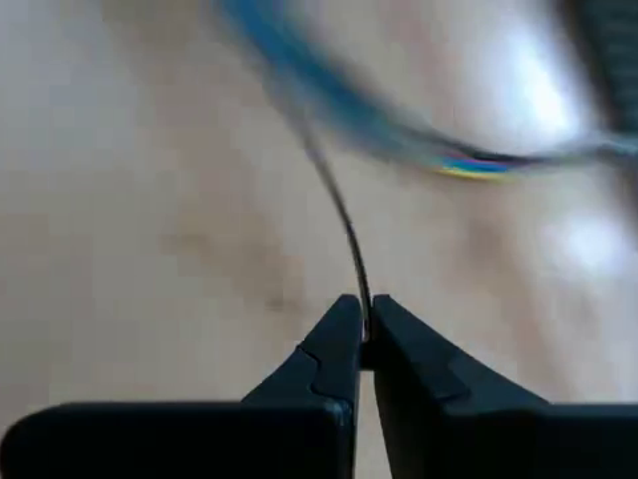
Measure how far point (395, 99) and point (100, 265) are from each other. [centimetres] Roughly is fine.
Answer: 12 cm or so.
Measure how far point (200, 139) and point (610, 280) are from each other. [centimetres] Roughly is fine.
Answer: 25 cm or so.
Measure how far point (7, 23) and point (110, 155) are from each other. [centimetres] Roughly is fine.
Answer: 4 cm or so.
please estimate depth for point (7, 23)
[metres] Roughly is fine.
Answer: The depth is 0.11 m.
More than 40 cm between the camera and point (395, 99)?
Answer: No
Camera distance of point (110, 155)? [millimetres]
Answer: That's 127 mm.
